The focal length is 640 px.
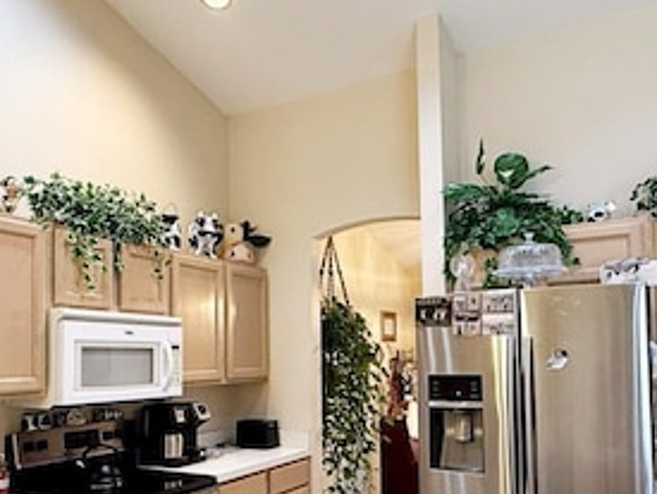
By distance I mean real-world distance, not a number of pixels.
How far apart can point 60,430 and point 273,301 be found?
1.65 metres

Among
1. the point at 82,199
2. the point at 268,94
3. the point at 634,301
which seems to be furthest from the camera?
the point at 268,94

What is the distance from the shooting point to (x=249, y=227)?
166 inches

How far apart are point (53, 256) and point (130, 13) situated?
1.69 metres

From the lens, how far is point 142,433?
3.35 meters

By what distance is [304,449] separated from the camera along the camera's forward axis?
3.87 meters

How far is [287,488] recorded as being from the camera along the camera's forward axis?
11.8 ft

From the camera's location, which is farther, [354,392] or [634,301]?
[354,392]

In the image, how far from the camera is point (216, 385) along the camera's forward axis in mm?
3951

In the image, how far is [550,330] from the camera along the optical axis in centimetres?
254

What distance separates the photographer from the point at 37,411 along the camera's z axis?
2.86 metres

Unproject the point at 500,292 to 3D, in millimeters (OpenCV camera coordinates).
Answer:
(691, 207, 2632)

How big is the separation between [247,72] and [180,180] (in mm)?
793

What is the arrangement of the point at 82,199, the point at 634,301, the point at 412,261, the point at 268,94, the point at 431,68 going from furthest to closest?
the point at 412,261 → the point at 268,94 → the point at 431,68 → the point at 82,199 → the point at 634,301

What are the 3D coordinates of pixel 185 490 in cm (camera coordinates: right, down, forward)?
(-67, 113, 277)

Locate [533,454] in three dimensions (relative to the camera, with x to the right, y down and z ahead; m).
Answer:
(0.81, 0.84, 2.49)

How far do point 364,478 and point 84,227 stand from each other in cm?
317

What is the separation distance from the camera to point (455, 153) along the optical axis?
146 inches

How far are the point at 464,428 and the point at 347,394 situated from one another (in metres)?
1.74

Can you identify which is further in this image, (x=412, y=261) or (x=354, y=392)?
(x=412, y=261)

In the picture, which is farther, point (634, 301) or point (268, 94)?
point (268, 94)

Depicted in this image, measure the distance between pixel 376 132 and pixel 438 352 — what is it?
5.70 feet

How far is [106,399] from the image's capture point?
2801 mm
